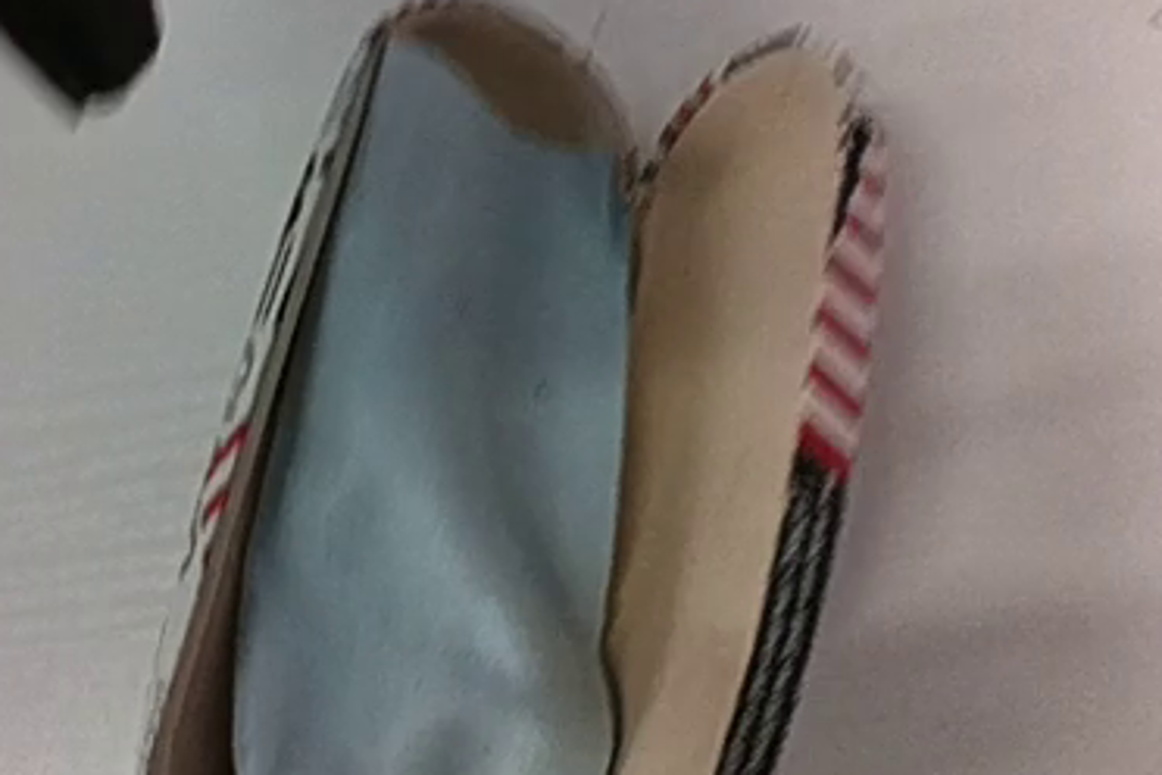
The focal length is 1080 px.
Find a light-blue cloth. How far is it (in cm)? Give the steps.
Position in the image: (420, 657)
Opposite edges: (271, 453), (616, 486)
Span in pixels = sqrt((616 - 271)**2 + (486 - 453)**2) = 347 px
Real span ~ 5.9 cm
Distance = focal length * real span / span in pixels = 1080 * 5.9 / 347 = 18.4 cm
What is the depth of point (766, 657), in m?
0.13
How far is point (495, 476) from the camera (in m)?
0.18
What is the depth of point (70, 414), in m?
0.23
